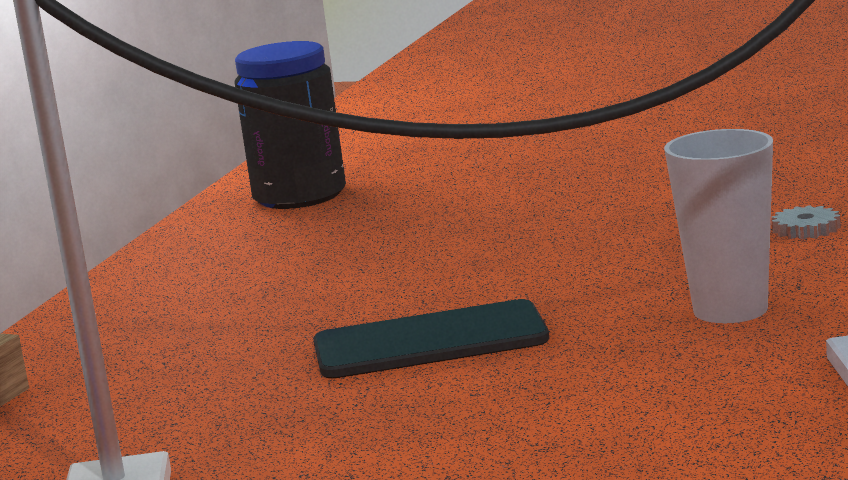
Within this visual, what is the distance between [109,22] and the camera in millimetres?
2018

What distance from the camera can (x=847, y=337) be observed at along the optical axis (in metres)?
1.11

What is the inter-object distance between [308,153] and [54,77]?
1.576ft

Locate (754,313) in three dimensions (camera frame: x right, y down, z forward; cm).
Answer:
(20.9, 4.6, 119.9)

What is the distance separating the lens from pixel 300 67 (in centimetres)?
151.9

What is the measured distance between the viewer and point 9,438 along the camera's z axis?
1159 mm

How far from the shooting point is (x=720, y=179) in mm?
1160

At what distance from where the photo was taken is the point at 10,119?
184.1 centimetres

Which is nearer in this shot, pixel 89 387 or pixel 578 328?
pixel 89 387

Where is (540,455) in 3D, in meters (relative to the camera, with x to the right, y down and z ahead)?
(0.064, 0.119, 1.045)

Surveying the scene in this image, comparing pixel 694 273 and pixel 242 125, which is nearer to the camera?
pixel 694 273

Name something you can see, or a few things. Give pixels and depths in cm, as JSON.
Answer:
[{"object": "phone", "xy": [429, 338], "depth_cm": 121.2}, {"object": "gear", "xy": [806, 222], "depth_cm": 133.8}]

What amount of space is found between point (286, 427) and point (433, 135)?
0.23 metres

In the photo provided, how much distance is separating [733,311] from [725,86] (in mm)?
604

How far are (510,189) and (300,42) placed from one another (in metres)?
0.21

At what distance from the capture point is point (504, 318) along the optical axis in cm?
123.1

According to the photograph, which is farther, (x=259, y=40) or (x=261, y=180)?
(x=259, y=40)

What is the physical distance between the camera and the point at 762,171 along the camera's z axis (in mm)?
1168
